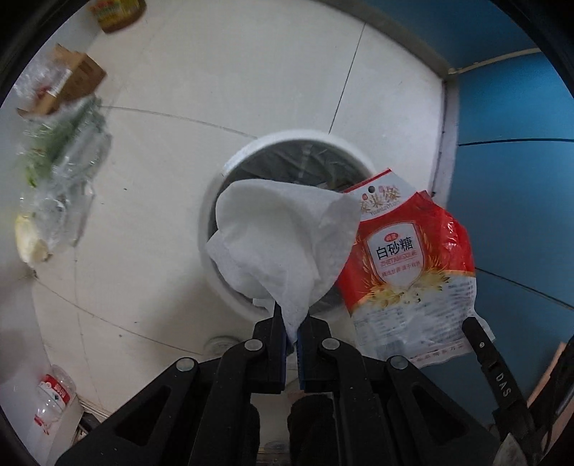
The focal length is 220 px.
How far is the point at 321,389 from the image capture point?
0.062 meters

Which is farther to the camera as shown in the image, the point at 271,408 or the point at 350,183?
the point at 271,408

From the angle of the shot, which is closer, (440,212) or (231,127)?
(440,212)

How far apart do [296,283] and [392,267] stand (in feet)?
0.476

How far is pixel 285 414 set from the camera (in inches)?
25.52

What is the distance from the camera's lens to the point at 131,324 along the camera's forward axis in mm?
475

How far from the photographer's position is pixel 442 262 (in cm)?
17.6

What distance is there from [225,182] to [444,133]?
2.396 feet

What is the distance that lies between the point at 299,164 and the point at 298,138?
0.068 metres

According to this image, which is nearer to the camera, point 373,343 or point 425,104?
point 373,343

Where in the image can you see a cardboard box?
(71, 79)

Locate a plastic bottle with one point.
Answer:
(54,393)

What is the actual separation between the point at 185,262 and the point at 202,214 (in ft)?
0.997

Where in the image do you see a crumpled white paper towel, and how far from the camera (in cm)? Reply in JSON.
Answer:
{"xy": [279, 243], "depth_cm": 10.6}

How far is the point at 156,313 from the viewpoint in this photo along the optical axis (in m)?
0.487

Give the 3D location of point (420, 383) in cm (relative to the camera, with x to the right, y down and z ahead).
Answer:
(4.0, 4.3, 4.7)

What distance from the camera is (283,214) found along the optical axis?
0.346ft

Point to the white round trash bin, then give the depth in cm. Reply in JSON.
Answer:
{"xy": [229, 169], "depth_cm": 22.3}

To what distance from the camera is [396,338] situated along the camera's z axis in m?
0.193

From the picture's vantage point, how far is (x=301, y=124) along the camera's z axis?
474mm

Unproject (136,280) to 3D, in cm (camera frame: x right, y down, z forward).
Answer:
(-38.9, 9.5, 46.0)
